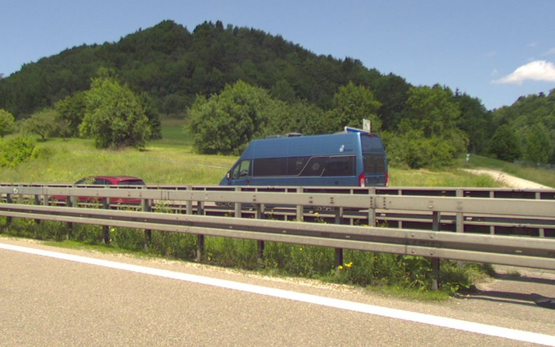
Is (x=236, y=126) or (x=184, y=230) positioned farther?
(x=236, y=126)

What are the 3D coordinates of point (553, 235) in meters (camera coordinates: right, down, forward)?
(3.49, 0.77, 7.26)

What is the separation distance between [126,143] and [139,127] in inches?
120

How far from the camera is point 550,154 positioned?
7650cm

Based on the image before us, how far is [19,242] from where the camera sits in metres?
11.1

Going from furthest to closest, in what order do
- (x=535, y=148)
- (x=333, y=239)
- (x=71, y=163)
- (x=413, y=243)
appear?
1. (x=535, y=148)
2. (x=71, y=163)
3. (x=333, y=239)
4. (x=413, y=243)

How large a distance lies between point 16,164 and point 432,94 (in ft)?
178

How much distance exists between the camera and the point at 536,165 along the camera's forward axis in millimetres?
76298

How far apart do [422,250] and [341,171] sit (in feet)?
33.5

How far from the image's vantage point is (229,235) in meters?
8.13

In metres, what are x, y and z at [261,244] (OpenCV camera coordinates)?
(-0.30, 1.16, 8.91)

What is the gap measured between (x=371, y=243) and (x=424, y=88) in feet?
234

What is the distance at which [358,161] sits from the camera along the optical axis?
16.5 metres

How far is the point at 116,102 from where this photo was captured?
75.3 m

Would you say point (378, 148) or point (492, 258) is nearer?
point (492, 258)

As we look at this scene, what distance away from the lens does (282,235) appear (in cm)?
763

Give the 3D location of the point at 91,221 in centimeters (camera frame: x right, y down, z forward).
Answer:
(-370, 94, 1006)

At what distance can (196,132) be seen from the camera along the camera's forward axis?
74.6 metres

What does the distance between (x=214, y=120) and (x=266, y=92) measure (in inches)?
436

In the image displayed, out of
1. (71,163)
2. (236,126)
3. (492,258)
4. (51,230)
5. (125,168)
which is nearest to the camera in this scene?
(492,258)

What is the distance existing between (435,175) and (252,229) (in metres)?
8.85

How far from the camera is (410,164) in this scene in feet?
57.9

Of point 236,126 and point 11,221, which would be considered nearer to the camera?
point 11,221
